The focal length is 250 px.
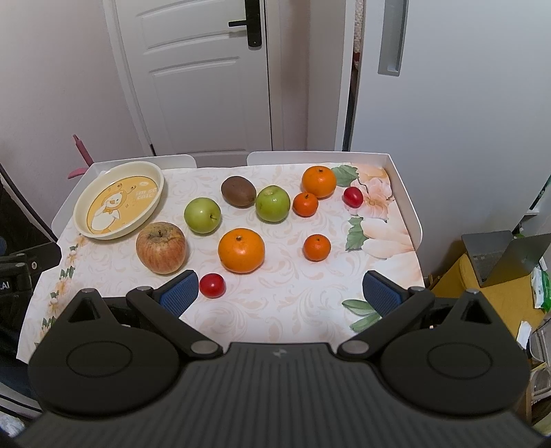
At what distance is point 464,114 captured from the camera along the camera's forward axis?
44.7 cm

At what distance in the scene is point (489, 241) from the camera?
710 mm

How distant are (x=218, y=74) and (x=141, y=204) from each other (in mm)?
983

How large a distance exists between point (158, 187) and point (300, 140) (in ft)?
3.659

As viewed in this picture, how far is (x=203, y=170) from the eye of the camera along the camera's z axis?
1.616ft

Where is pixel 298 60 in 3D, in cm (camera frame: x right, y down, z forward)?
(9.7, -73.1, 108.7)

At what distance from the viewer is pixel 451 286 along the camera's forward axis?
737mm

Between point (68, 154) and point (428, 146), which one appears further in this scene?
point (68, 154)

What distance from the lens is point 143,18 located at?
874mm

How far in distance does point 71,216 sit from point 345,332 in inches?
21.24

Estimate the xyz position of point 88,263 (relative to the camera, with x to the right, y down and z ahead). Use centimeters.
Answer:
(-32.4, 8.9, 34.5)

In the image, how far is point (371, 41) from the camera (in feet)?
1.203

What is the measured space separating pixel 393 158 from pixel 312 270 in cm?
37.1

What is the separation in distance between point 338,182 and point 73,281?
1.665 feet

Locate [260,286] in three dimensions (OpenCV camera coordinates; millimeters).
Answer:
(-24, 97, 325)

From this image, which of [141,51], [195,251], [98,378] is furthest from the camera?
[141,51]

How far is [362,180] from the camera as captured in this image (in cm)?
45.7

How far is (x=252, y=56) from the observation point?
1.078m

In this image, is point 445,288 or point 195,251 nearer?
point 195,251

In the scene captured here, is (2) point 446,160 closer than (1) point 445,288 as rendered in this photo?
Yes

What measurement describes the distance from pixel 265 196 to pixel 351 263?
0.156m

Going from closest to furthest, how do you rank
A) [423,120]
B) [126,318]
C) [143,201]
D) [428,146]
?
1. [126,318]
2. [143,201]
3. [423,120]
4. [428,146]

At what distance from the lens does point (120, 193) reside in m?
0.455
